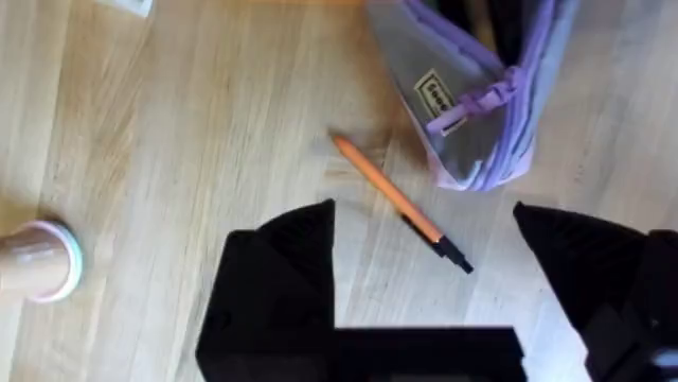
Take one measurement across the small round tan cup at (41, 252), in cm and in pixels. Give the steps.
True size ≈ 7.8 cm
Edge pixels: (41, 219), (41, 302)
Size in pixels = 302 - 219 = 83 px
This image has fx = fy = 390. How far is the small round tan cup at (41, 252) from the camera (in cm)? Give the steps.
Depth = focal length * true size / size in pixels = 390 * 7.8 / 83 = 36.7 cm
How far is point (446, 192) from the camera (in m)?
0.302
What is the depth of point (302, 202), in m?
0.327
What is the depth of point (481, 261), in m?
0.300
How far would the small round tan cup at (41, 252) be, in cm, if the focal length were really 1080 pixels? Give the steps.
Depth = focal length * true size / size in pixels = 1080 * 7.8 / 83 = 101.5 cm
